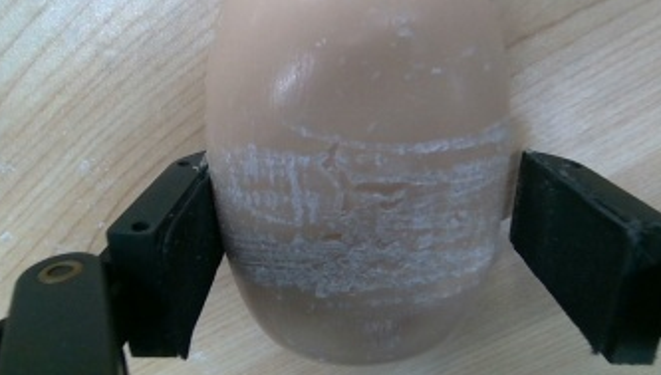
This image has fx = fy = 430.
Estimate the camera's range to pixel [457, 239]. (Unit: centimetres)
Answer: 7.4 centimetres
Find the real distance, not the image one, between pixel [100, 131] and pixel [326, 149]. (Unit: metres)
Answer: 0.063 metres
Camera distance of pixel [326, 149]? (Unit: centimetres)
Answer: 6.6 centimetres
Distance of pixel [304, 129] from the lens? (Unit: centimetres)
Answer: 6.5 centimetres
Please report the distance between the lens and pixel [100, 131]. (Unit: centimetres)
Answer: 9.9 centimetres
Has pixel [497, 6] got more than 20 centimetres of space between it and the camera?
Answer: Nope
